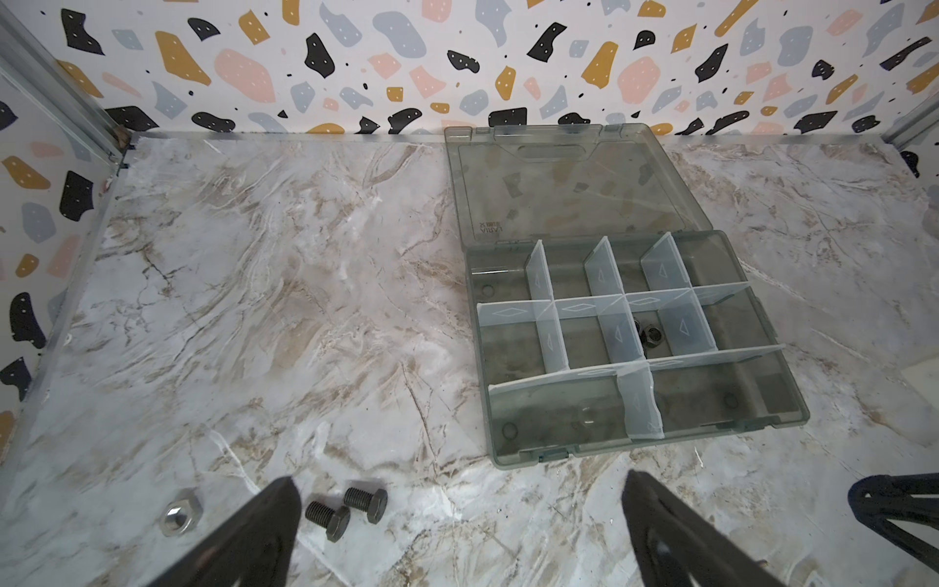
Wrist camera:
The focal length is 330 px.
If the silver nut at (181, 516) were removed, would the number of items to the left of the gripper, from the camera's view, go down?
Yes
Suppose a check flags an error unless the silver nut at (181, 516) sits right of the gripper from the camera's view. Would the check pass?
No
Which side of the gripper, from the camera's view, would a correct description put the black bolt at (321, 514) on, right or left?
Left
